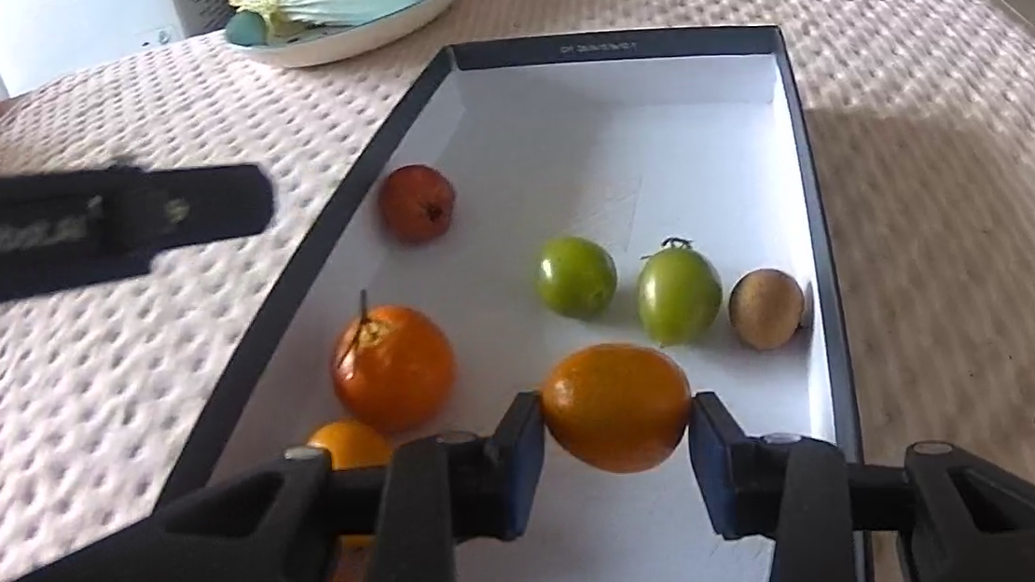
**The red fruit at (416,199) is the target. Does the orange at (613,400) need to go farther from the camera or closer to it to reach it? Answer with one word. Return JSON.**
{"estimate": "farther"}

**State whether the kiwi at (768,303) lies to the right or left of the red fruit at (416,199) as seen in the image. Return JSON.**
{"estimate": "right"}

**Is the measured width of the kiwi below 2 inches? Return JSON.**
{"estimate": true}

